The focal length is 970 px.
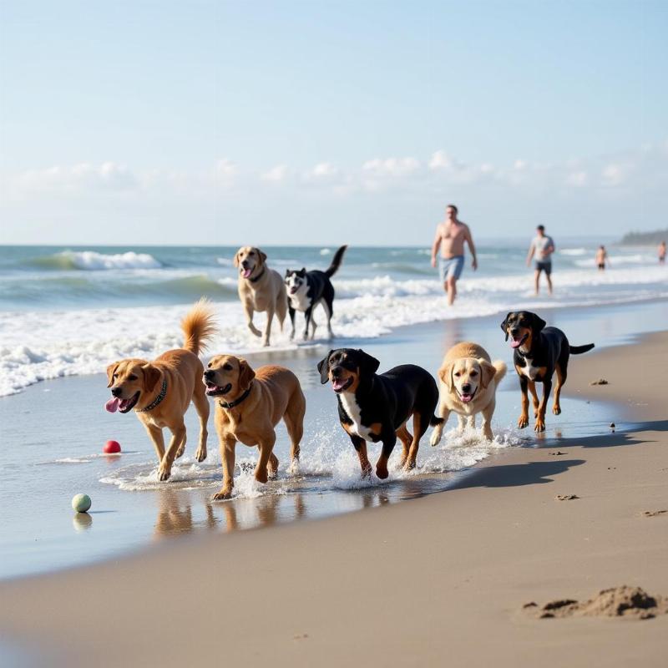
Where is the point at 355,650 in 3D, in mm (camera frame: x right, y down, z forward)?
(72, 1068, 3287)

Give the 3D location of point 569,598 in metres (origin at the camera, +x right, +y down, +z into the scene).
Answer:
(0.87, 0.98, 3.60)

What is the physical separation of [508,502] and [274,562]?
1588mm

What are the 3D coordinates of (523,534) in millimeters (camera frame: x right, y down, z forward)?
(908, 960, 4648)

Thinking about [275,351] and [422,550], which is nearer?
[422,550]

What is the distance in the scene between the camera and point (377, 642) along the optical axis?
3.34m

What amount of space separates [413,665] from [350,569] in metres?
1.14

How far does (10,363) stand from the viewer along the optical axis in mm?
12070

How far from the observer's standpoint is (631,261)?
61688 millimetres

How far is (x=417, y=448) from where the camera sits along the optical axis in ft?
22.4

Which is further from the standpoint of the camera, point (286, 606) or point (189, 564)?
point (189, 564)

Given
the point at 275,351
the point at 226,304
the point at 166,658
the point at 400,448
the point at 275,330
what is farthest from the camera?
the point at 226,304

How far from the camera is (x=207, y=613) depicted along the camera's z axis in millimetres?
3770

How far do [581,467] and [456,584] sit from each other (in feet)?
8.51

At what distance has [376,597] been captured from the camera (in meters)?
3.83

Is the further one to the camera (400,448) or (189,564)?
(400,448)

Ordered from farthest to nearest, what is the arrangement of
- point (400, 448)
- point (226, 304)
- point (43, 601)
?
point (226, 304) → point (400, 448) → point (43, 601)

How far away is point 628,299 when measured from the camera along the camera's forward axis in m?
23.9

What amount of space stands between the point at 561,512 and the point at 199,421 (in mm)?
3660

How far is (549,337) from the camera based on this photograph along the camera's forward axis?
8391 mm

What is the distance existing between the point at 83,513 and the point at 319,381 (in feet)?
17.4

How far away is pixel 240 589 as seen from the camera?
13.3 feet

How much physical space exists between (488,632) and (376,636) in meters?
0.39
